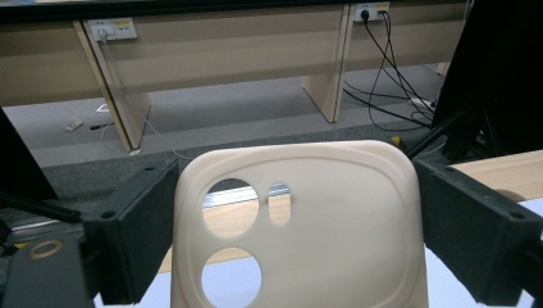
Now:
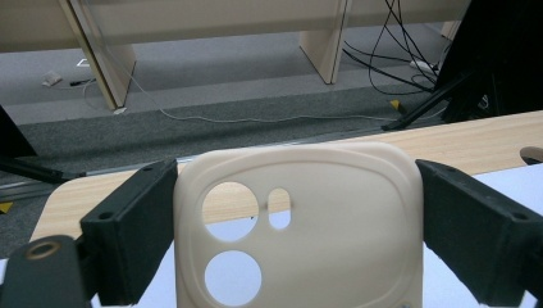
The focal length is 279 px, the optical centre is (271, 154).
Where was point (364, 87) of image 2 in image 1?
[365, 125]
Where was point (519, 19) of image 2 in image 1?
[501, 63]
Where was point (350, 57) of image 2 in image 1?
[350, 96]
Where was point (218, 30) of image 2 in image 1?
[227, 77]
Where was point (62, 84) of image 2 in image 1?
[83, 128]
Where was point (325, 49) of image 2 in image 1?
[327, 91]
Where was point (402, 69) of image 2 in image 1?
[401, 107]
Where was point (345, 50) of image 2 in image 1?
[345, 90]
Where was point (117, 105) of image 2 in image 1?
[132, 147]
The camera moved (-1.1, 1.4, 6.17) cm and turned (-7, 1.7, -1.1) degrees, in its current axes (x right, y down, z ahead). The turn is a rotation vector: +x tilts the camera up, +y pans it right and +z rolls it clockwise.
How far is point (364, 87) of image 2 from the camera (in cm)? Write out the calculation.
Match in image 1: (365, 125)
Lens distortion: small
Corrected for the turn = (365, 125) rotated by (7, -1.7, 1.1) degrees = (359, 92)
Shift in x = 359 - 364 = -5 px, too small to triangulate
Depth by eye ≈ 164.1 cm
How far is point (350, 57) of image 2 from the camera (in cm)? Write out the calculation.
Match in image 1: (350, 96)
Lens distortion: small
Corrected for the turn = (350, 96) rotated by (7, -1.7, 1.1) degrees = (345, 61)
Shift in x = 345 - 350 = -5 px, too small to triangulate
Depth by eye ≈ 191.9 cm
